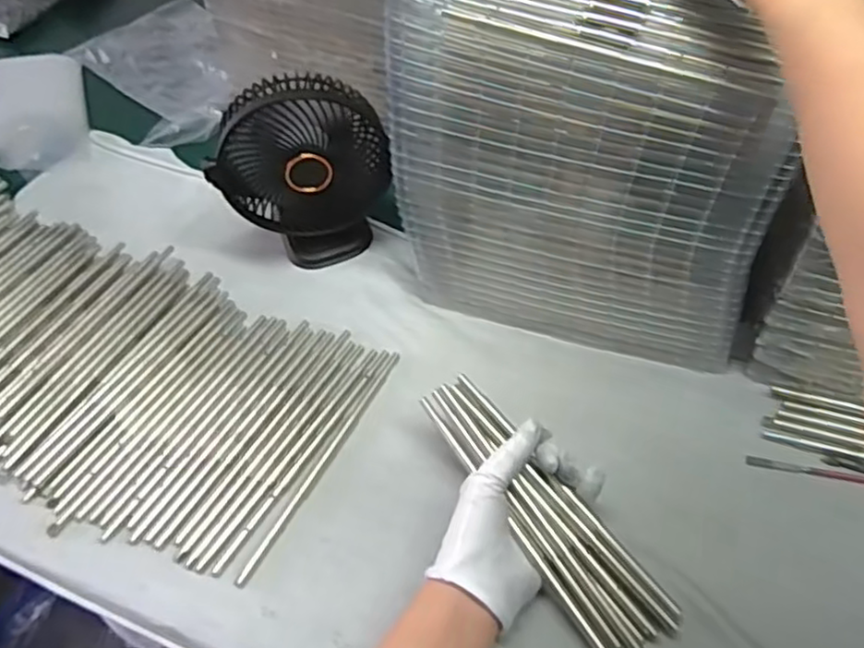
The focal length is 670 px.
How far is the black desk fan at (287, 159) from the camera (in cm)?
61.2
